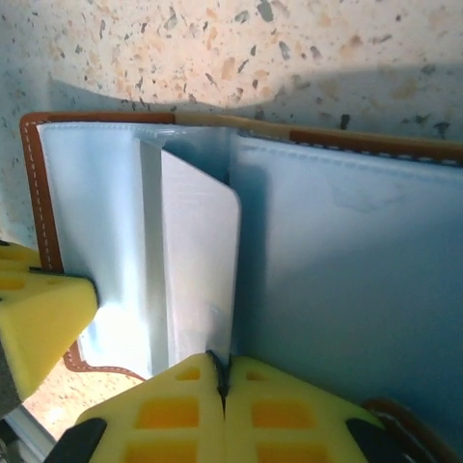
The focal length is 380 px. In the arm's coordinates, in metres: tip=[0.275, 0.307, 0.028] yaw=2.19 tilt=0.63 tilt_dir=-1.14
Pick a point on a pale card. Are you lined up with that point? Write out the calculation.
Pale card: at (196, 260)
Where the gripper would land if lowered straight down: (245, 354)
Error right in the image ≈ -0.013 m
Error up in the image ≈ 0.024 m
Image right, in the arm's axes = (cos(yaw), sin(yaw)) = (cos(2.19), sin(2.19)) = (-0.580, 0.814)
Image up, in the arm's axes = (-sin(yaw), cos(yaw)) = (-0.814, -0.580)
Move = error right × image right + error up × image up = -0.013 × (-0.580, 0.814) + 0.024 × (-0.814, -0.580) = (-0.012, -0.025) m
New position = tip + move = (0.275, 0.307) + (-0.012, -0.025) = (0.263, 0.282) m
Distance to move = √((-0.012)² + (-0.025)²) = 0.028 m
Lined up (within 0.02 m)? 0.028 ≥ 0.02, so no
